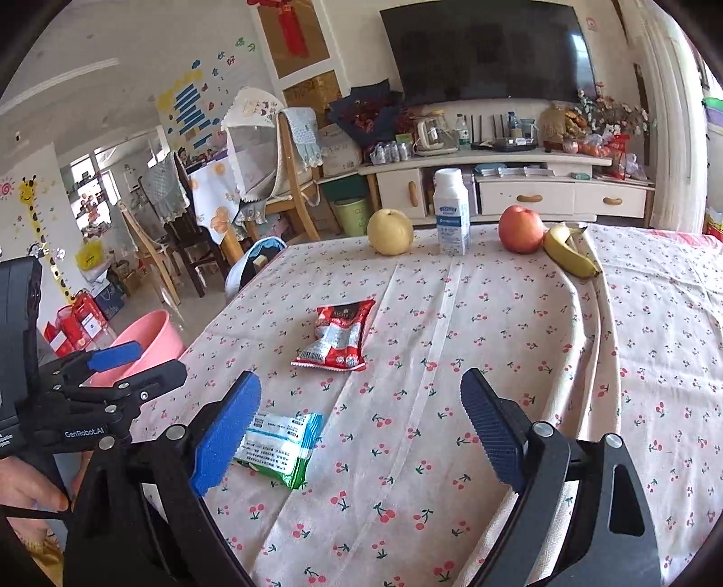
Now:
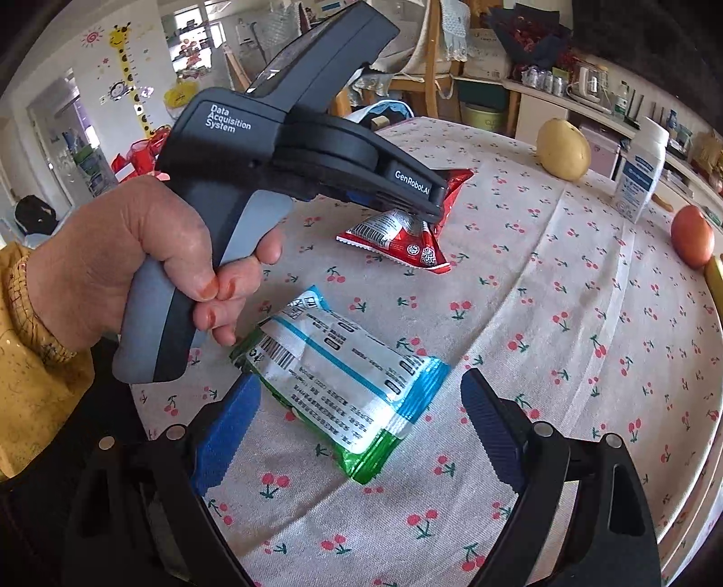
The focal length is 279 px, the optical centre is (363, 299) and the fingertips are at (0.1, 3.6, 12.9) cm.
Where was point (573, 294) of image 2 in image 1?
[403, 340]
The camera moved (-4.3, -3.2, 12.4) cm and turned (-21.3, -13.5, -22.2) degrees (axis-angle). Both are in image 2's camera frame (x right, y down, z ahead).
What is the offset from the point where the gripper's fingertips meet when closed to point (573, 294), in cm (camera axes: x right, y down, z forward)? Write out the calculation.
In image 1: (403, 340)
Lens distortion: too large to triangulate
Depth by eye ≈ 16.6 cm
Right of the camera ≈ 15.8 cm
Down from the camera ≈ -0.4 cm
From the fingertips = (right, down, depth) - fingertips = (15.8, -0.4, 16.6) - (0.1, 3.6, 12.9) = (15.7, -4.0, 3.7) cm
Between the fingers? no
